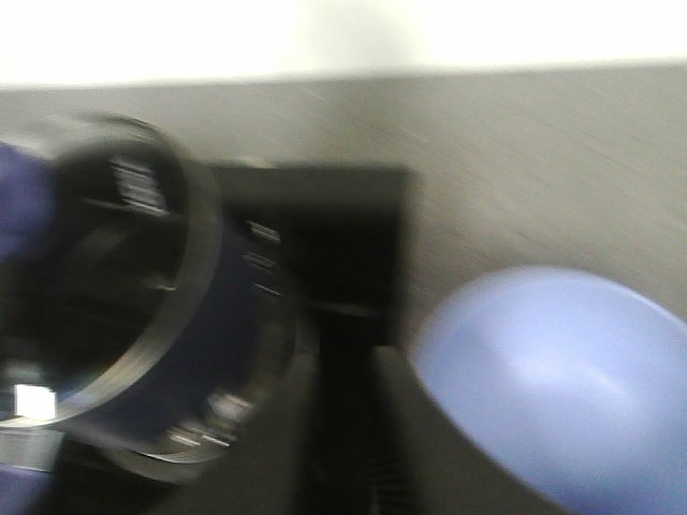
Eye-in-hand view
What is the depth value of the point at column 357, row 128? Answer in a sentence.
The point at column 357, row 128 sits about 47.0 centimetres away.
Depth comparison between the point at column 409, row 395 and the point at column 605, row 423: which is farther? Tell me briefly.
Farther: the point at column 605, row 423
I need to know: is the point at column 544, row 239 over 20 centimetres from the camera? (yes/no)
yes
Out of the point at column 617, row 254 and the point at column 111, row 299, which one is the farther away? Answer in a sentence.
It's the point at column 617, row 254.
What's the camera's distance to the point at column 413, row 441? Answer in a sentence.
I'd estimate 7.7 centimetres.
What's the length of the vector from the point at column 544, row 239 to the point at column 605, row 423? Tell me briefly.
Estimated: 13.0 centimetres.
